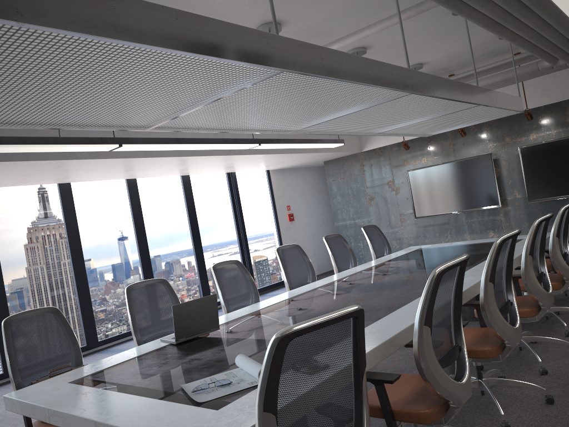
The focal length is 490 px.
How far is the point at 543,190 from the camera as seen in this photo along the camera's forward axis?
8.06 meters

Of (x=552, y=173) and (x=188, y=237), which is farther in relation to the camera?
(x=188, y=237)

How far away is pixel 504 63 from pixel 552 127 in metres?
1.64

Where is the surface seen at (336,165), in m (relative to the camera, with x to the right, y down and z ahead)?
(1.13, -1.03, 10.72)

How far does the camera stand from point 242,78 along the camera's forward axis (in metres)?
2.79

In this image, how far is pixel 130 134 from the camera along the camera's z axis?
6126 millimetres

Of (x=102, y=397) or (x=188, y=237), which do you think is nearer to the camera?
(x=102, y=397)

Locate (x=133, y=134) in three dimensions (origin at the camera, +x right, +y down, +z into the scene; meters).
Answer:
(-1.89, -0.99, 6.15)

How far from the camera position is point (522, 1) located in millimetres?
3798

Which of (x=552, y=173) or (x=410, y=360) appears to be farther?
(x=552, y=173)

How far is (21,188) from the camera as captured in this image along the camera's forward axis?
694 cm

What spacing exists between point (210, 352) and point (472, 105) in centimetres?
383

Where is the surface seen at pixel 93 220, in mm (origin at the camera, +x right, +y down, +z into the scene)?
(-2977, 108, 7685)

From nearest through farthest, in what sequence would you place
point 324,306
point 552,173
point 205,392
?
point 205,392 → point 324,306 → point 552,173

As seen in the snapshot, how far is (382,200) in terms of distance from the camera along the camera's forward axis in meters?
10.1

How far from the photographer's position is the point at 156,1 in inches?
153

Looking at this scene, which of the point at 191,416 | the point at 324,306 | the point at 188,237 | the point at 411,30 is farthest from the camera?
the point at 188,237

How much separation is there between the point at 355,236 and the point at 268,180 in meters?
2.24

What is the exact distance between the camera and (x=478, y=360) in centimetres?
330

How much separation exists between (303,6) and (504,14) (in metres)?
1.71

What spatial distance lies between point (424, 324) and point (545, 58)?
4.88 metres

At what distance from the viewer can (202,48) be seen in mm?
2248

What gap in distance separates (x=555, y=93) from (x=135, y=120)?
282 inches
